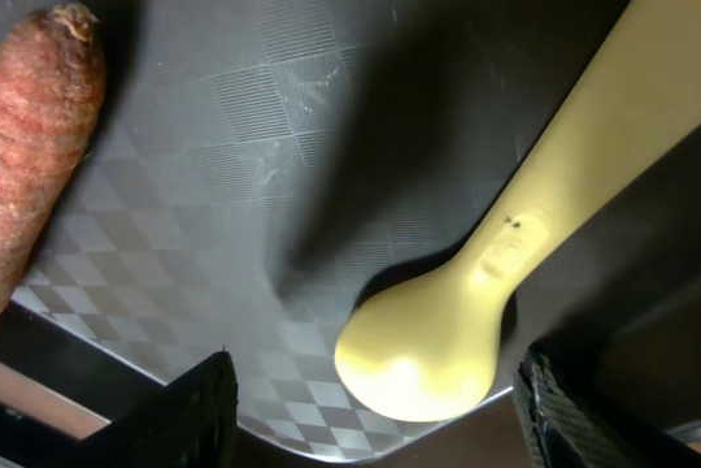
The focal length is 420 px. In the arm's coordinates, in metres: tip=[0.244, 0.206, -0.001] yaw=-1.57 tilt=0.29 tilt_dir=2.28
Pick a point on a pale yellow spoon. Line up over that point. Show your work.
Pale yellow spoon: pixel (686, 51)
Where the gripper would land: (371, 386)
Gap right in the image ≈ 0.040 m
Gap up in the image ≈ 0.071 m
Image right, in the arm's axes = (cos(yaw), sin(yaw)) = (cos(-1.57), sin(-1.57)) = (0.001, -1.000)
Image up, in the arm's axes = (-sin(yaw), cos(yaw)) = (1.000, 0.001)
Move = gap right × image right + gap up × image up = 0.040 × (0.001, -1.000) + 0.071 × (1.000, 0.001) = (0.071, -0.040) m
Target = tip + move = (0.244, 0.206) + (0.071, -0.040) = (0.315, 0.166) m
Length of the move = √(0.071² + (-0.040)²) = 0.081 m
Lined up before the move (within 0.02 m)? 0.081 ≥ 0.02, so no
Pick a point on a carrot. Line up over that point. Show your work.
Carrot: pixel (31, 96)
Where the gripper would land: (371, 386)
Gap right in the image ≈ -0.064 m
Gap up in the image ≈ 0.059 m
Image right, in the arm's axes = (cos(yaw), sin(yaw)) = (cos(-1.57), sin(-1.57)) = (0.001, -1.000)
Image up, in the arm's axes = (-sin(yaw), cos(yaw)) = (1.000, 0.001)
Move = gap right × image right + gap up × image up = -0.064 × (0.001, -1.000) + 0.059 × (1.000, 0.001) = (0.059, 0.064) m
Target = tip + move = (0.244, 0.206) + (0.059, 0.064) = (0.303, 0.270) m
Length of the move = √(0.059² + 0.064²) = 0.087 m
Lined up before the move (within 0.02 m)? 0.087 ≥ 0.02, so no
